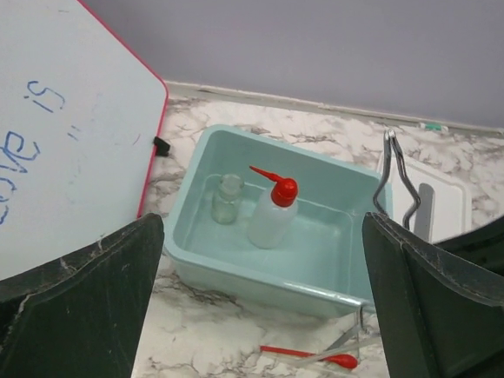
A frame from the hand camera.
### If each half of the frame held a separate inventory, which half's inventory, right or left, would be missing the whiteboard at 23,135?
right

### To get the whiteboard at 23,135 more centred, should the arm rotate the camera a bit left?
yes

